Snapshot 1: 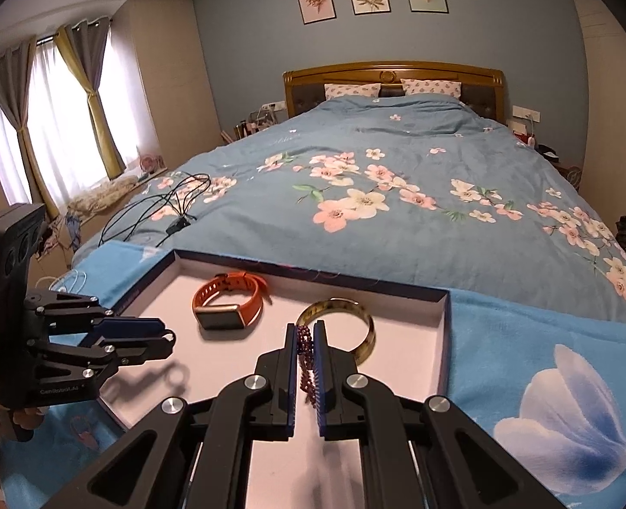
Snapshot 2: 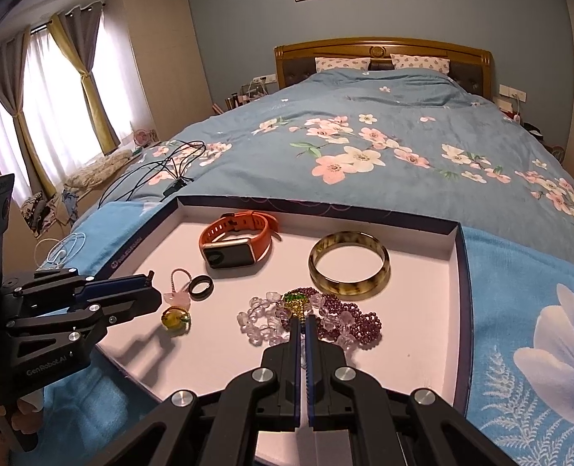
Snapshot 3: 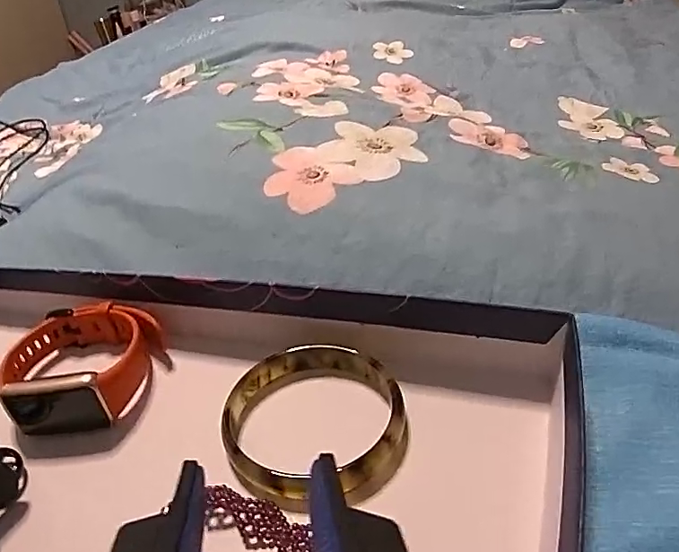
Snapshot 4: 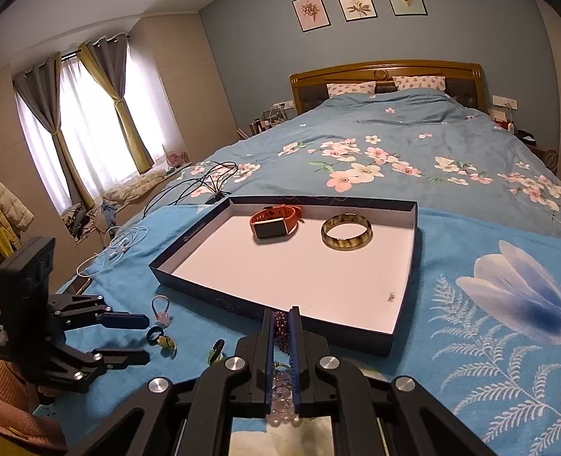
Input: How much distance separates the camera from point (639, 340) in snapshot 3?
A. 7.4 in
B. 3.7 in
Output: A. 7.4 in
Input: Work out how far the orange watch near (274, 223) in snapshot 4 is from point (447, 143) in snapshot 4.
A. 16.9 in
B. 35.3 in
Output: B. 35.3 in
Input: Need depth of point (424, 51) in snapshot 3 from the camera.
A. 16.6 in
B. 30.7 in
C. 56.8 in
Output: B. 30.7 in
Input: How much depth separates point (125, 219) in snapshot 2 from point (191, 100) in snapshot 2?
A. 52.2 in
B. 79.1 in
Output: B. 79.1 in
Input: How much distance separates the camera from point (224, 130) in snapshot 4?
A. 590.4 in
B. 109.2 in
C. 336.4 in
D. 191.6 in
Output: B. 109.2 in
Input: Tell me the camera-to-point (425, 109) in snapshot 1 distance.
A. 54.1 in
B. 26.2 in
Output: A. 54.1 in
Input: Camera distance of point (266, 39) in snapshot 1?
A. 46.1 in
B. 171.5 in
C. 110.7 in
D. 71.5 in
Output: D. 71.5 in
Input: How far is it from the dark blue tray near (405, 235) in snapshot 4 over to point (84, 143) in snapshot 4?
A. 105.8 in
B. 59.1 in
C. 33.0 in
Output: A. 105.8 in
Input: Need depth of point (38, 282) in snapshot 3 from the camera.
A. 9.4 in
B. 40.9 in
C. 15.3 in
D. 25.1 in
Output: A. 9.4 in
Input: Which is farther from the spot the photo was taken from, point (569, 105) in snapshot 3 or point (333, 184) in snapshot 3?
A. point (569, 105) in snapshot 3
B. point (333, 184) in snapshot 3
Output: A. point (569, 105) in snapshot 3
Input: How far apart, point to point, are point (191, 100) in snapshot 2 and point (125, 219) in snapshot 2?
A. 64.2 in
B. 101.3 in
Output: B. 101.3 in
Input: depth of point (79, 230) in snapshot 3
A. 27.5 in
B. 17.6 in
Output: B. 17.6 in
